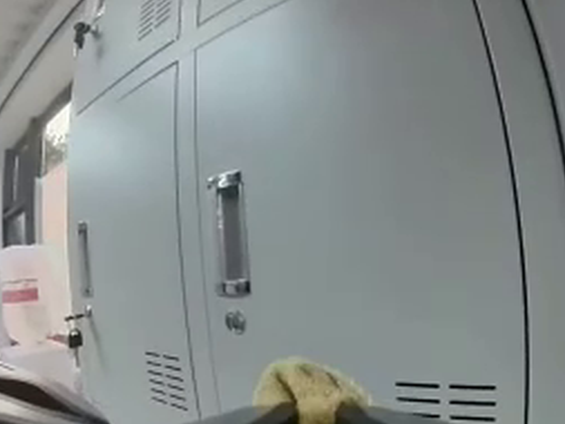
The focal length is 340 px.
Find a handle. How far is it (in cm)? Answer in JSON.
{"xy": [231, 251], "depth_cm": 29.1}
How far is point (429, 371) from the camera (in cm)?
21.1
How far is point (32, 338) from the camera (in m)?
1.280
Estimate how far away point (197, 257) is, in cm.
31.2
